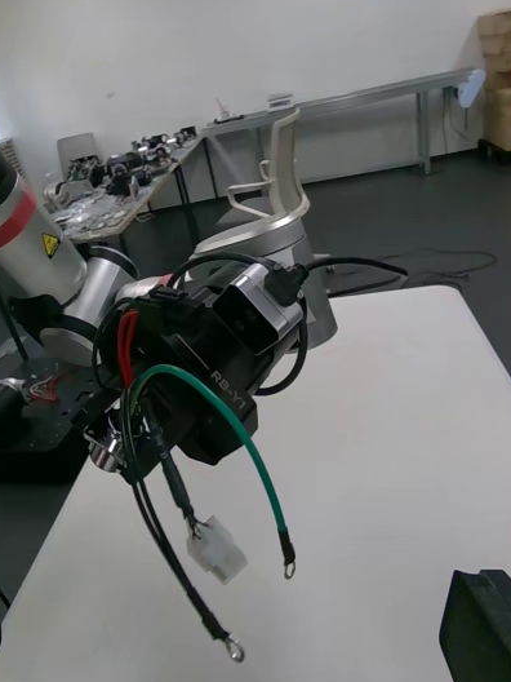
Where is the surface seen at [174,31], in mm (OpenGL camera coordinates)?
(-700, 2690, -4328)

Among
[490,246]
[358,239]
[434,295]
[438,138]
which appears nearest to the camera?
[434,295]

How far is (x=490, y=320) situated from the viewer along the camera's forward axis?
2.431 metres

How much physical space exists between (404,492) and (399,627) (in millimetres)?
189

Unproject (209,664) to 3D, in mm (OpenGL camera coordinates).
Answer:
(-49, -349, -542)

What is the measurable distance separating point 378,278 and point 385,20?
260.2cm

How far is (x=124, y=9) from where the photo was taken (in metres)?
4.260

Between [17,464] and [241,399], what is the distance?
6.221 ft

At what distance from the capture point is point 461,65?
4344 millimetres

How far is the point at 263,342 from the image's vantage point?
0.958ft

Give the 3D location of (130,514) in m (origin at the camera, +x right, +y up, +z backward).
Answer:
(-0.187, -0.261, -0.752)

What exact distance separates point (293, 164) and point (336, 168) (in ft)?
7.128

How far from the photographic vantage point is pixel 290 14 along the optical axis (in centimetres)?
422.3

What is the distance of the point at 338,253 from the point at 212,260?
3.158 metres

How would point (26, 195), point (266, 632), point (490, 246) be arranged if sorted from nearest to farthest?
1. point (26, 195)
2. point (266, 632)
3. point (490, 246)

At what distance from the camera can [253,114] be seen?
459.6cm

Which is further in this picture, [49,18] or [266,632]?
[49,18]

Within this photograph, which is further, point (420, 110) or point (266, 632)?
point (420, 110)

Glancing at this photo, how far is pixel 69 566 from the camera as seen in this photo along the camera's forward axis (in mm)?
686

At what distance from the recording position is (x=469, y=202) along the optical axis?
3837mm

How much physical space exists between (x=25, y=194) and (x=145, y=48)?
4.695 meters

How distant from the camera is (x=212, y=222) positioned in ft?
14.464
